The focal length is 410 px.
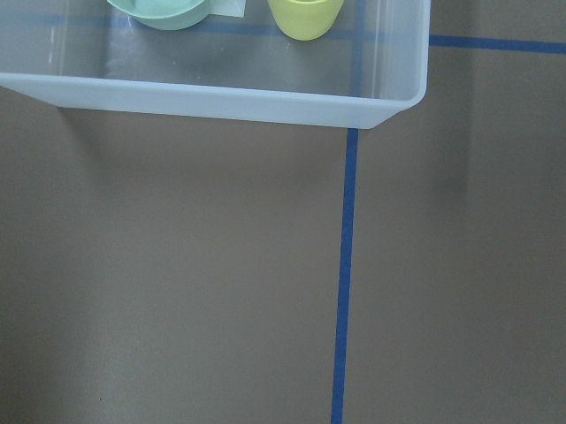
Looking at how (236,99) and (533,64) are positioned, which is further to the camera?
(533,64)

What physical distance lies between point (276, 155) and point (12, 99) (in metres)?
0.25

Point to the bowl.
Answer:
(164,11)

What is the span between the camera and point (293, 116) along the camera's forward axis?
33.6 cm

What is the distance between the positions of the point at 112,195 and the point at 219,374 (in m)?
0.19

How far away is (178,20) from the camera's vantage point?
13.79 inches

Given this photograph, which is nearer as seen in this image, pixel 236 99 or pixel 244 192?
pixel 236 99

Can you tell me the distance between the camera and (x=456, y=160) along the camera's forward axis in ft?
1.22

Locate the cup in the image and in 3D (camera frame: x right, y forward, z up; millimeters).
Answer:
(305, 16), at (17, 318, 154)

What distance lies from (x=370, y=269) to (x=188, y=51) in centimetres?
25.9

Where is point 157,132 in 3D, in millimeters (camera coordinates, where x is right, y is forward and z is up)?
(-115, 376, 75)

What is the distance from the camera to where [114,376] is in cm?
37.1

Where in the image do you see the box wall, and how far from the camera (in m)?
(222, 101), 0.302 m

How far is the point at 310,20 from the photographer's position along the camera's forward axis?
327 millimetres

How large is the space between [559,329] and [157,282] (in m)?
0.36

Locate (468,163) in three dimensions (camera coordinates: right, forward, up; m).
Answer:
(0.167, 0.373, 0.046)

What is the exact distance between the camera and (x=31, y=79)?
0.28 meters

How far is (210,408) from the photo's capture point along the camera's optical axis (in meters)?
0.37

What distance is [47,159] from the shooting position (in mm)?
376
